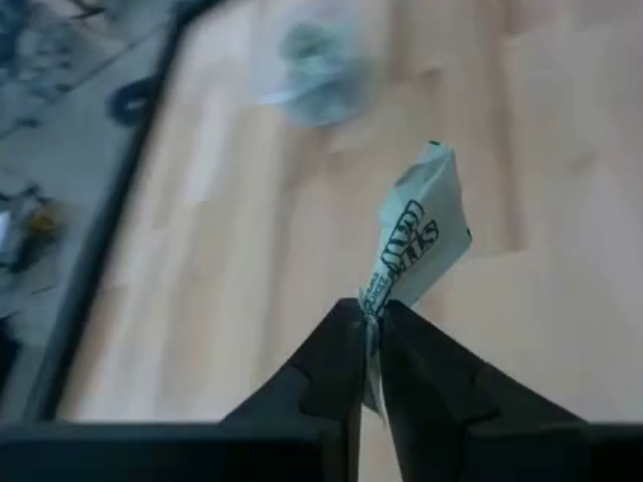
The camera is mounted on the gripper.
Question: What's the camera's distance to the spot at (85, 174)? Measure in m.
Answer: 2.812 meters

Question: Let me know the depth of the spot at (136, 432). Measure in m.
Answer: 0.036 meters

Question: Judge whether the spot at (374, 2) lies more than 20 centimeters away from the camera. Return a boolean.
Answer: true

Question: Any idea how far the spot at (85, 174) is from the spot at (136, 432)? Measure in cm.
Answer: 310.9 centimeters

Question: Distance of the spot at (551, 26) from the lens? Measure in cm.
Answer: 29.5 centimeters

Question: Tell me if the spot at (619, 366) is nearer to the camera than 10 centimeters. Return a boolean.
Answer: false

